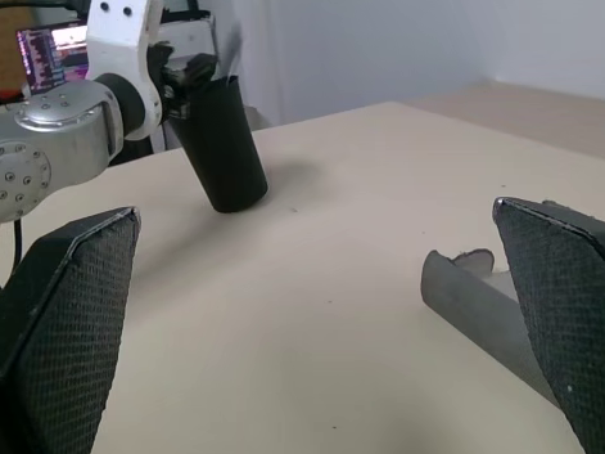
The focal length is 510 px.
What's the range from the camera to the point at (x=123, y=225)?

About 9.0 cm

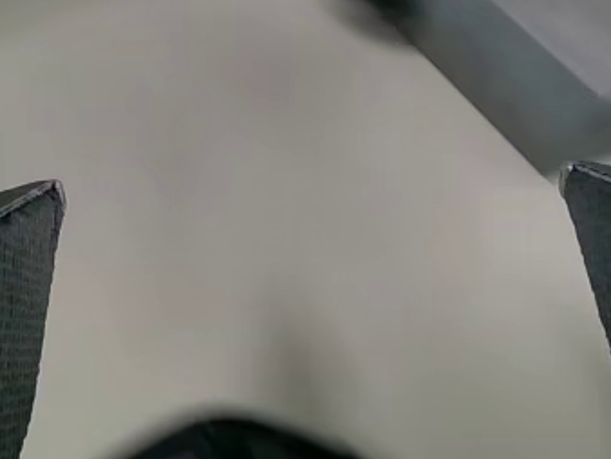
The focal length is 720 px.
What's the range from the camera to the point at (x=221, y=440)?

About 17.3 cm

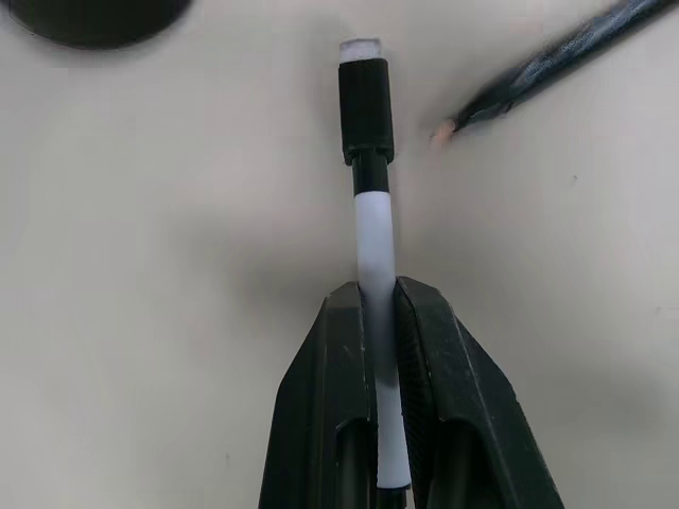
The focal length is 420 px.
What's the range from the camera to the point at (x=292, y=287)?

About 9.8 cm

